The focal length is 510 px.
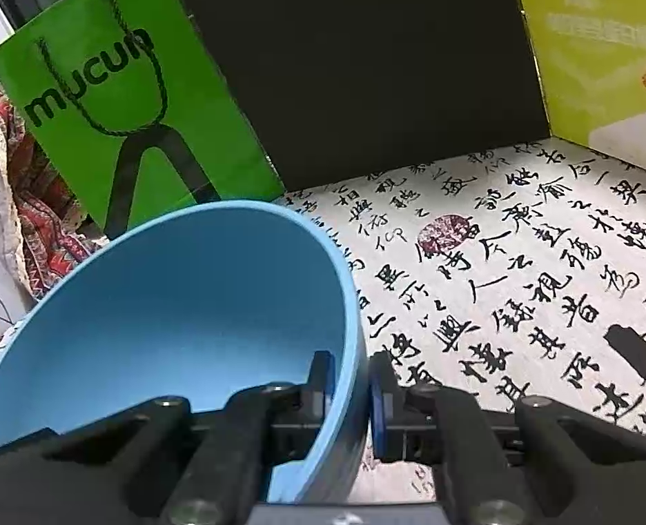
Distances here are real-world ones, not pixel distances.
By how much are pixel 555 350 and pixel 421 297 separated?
0.318ft

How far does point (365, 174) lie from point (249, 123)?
0.388 ft

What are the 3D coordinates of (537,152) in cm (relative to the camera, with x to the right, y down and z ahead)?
(17.2, -8.8, 38.0)

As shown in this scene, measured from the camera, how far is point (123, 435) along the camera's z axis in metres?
0.081

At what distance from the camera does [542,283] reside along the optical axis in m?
0.286

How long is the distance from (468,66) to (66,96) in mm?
334

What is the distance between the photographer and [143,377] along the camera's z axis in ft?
0.627

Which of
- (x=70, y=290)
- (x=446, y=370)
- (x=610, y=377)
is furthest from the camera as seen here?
(x=446, y=370)

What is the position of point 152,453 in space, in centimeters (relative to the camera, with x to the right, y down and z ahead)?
(-2.7, 3.0, 7.3)

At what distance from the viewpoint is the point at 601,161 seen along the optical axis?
1.110 ft

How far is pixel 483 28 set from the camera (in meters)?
0.337

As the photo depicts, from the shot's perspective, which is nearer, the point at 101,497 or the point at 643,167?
the point at 101,497

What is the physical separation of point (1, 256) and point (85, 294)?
0.806 m

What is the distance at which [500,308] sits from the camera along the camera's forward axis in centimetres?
28.8

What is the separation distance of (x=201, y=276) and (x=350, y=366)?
98mm

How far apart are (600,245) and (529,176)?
9.6 centimetres

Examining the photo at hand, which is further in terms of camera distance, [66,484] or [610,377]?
[610,377]

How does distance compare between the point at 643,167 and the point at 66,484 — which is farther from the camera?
the point at 643,167

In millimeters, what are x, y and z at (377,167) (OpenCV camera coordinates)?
(48, -85, 455)

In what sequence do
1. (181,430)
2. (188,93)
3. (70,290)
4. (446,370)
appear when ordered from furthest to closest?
(188,93)
(446,370)
(70,290)
(181,430)

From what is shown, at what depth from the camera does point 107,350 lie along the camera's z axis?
7.39 inches

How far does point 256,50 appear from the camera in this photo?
0.402m

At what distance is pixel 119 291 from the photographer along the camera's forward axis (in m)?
0.189
